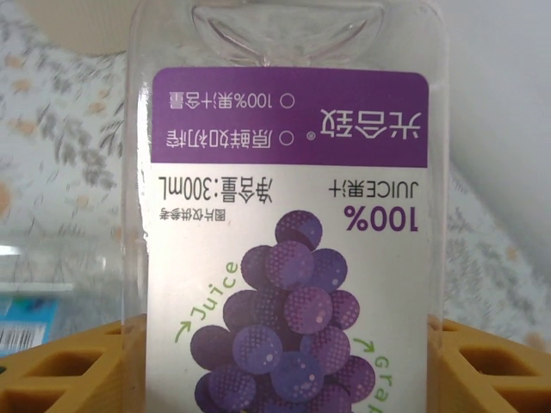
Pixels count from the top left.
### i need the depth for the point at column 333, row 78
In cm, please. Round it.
Close to 6 cm.

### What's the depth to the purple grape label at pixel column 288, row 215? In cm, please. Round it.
Close to 6 cm.

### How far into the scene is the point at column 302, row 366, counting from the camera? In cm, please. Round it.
It's about 6 cm away.

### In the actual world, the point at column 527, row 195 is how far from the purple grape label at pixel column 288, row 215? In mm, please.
485 mm

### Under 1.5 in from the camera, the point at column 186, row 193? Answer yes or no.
No.

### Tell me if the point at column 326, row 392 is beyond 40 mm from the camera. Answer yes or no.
Yes.

